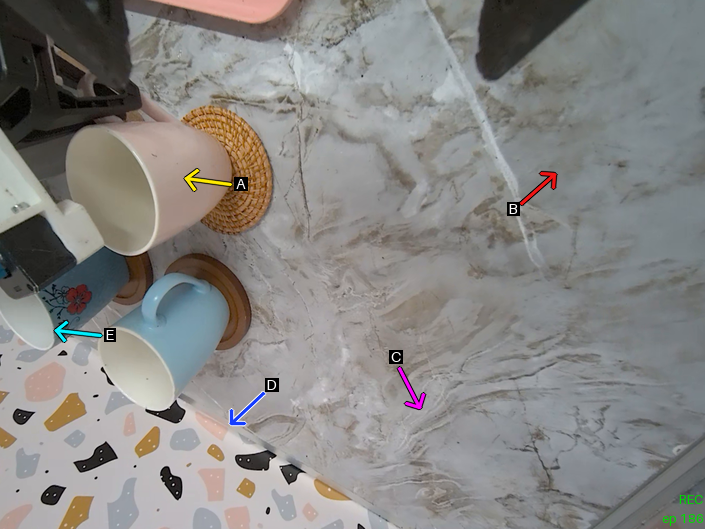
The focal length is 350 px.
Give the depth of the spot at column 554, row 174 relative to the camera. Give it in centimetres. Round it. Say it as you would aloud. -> Twenty-five centimetres.
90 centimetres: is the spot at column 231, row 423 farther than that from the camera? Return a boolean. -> False
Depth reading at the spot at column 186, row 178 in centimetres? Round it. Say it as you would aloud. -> Twenty-three centimetres.
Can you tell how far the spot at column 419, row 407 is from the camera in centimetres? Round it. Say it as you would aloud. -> Thirty-five centimetres.
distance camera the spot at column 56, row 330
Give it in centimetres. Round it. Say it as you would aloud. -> Twenty-nine centimetres.
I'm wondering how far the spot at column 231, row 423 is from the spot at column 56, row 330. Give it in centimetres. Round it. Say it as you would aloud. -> Twenty-five centimetres.
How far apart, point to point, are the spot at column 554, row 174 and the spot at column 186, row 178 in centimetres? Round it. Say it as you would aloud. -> Twenty-four centimetres.
